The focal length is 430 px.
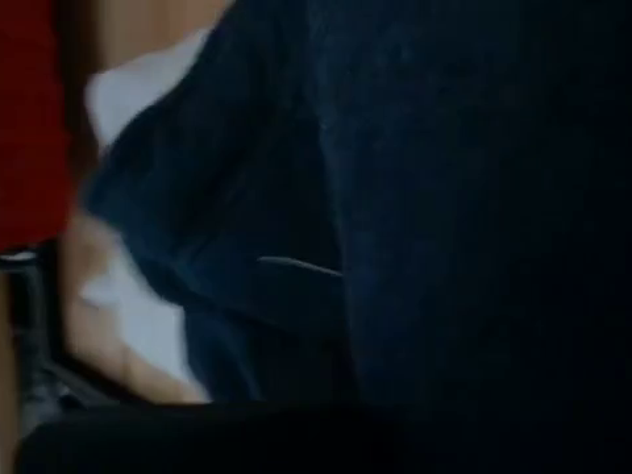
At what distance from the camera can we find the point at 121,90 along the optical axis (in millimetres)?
222

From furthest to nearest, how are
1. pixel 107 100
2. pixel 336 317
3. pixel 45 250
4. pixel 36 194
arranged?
1. pixel 45 250
2. pixel 36 194
3. pixel 107 100
4. pixel 336 317

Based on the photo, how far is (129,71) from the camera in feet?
0.726

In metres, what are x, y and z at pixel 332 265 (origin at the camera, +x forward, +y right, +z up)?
(0.157, 0.006, -0.010)

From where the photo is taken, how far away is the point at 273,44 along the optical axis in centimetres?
16.3

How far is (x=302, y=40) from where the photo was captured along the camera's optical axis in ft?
0.517

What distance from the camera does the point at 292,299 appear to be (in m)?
0.161

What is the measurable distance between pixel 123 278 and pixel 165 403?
0.150 metres

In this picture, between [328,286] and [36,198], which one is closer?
[328,286]

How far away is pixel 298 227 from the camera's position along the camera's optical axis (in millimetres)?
162

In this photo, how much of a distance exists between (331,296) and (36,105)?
0.264m

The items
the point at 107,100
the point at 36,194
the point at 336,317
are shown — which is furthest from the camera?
the point at 36,194

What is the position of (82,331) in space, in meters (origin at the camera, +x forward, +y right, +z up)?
(0.423, -0.221, -0.090)

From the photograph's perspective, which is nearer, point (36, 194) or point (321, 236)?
point (321, 236)

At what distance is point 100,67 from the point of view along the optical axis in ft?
1.124

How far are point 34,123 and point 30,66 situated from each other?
0.118 feet

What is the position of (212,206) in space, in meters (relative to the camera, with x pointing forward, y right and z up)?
(0.173, -0.040, 0.012)

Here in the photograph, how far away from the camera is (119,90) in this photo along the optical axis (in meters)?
0.223

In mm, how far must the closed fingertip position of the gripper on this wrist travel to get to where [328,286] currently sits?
51

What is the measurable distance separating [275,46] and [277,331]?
108mm

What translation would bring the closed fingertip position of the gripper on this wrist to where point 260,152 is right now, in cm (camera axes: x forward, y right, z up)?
(6.1, -4.1, 5.3)

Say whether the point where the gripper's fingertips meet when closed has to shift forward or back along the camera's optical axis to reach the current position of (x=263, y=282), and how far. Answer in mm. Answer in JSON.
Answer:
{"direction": "forward", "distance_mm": 57}

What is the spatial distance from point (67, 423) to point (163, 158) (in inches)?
5.99

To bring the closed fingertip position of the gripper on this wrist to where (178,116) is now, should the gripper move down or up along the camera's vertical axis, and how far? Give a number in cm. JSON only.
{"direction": "up", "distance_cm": 6.8}

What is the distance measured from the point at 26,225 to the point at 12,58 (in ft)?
0.359

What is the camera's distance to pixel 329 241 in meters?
0.159
